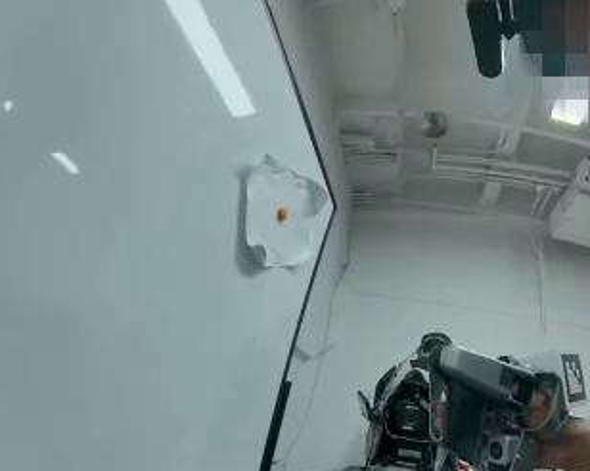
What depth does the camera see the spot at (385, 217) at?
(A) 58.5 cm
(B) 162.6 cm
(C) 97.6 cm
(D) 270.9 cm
(D) 270.9 cm
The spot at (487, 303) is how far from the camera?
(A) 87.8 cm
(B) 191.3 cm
(B) 191.3 cm
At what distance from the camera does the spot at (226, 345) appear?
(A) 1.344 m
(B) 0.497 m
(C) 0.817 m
(B) 0.497 m
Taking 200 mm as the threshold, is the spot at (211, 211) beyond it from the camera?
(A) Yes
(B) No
(A) Yes
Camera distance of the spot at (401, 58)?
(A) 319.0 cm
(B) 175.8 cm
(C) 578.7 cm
(B) 175.8 cm
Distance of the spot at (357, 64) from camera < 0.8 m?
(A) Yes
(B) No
(B) No
